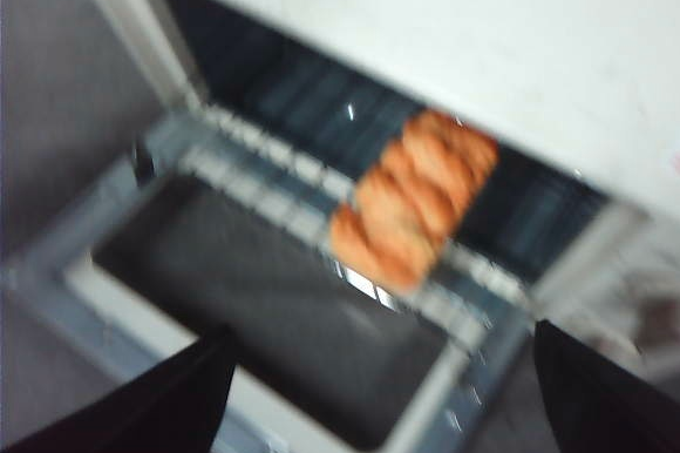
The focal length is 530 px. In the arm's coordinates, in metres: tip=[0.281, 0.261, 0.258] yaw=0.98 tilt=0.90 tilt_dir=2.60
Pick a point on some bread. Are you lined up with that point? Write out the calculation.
Bread: pixel (412, 201)
Spot straight below the gripper: (405, 448)
Error right in the image ≈ 0.007 m
Error up in the image ≈ 0.101 m
Image right, in the arm's axes = (cos(yaw), sin(yaw)) = (cos(0.98), sin(0.98)) = (0.557, 0.830)
Image up, in the arm's axes = (-sin(yaw), cos(yaw)) = (-0.830, 0.557)
Move = error right × image right + error up × image up = 0.007 × (0.557, 0.830) + 0.101 × (-0.830, 0.557) = (-0.080, 0.062) m
Goal = tip + move = (0.281, 0.261) + (-0.080, 0.062) = (0.201, 0.323) m
Distance to move = √((-0.080)² + 0.062²) = 0.101 m
Lined up (within 0.02 m)? 0.101 ≥ 0.02, so no
